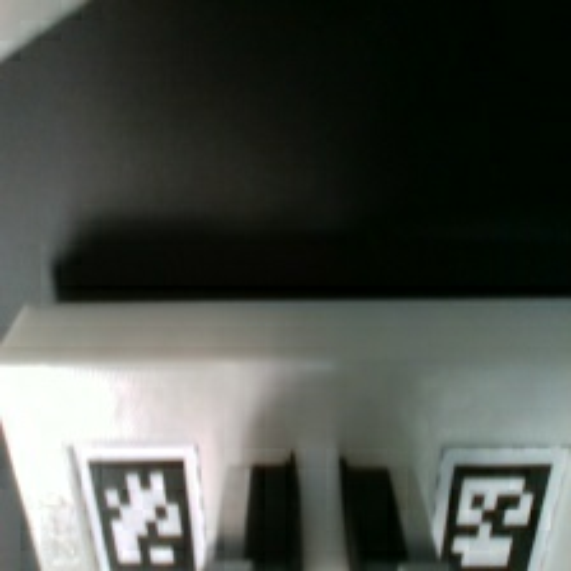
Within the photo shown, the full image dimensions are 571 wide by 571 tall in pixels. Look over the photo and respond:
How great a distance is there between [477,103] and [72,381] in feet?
0.262

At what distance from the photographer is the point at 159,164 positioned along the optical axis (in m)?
0.081

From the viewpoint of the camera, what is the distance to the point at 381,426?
7.4 centimetres

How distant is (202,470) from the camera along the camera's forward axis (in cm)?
7.6

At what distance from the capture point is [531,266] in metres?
0.086

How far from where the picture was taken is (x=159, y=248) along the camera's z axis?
8.7 cm

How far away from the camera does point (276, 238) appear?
0.086 metres

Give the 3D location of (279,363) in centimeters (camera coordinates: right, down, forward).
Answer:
(-0.2, 0.8, 7.1)

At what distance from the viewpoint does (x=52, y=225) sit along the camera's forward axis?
0.085 meters

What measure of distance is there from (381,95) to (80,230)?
0.064 m

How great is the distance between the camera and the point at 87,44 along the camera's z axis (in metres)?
0.074

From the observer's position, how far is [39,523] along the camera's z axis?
8.0cm

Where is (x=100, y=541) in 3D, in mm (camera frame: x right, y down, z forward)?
(-38, 30, 82)

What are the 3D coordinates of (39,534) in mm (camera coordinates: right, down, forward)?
(-50, 28, 81)

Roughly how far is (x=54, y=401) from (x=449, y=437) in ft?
0.236

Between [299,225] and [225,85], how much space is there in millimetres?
22
